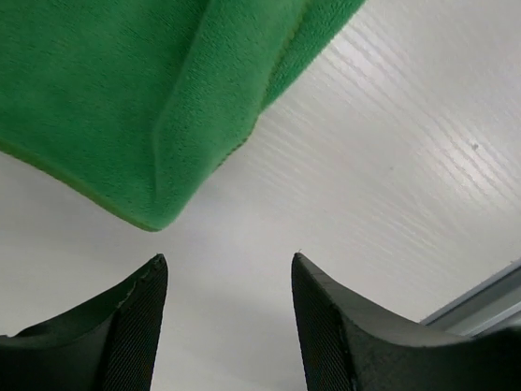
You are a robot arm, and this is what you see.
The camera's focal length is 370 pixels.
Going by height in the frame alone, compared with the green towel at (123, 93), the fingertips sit lower.
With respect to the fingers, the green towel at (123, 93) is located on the left.
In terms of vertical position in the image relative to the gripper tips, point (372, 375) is further down.
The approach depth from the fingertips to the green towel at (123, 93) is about 58 millimetres.
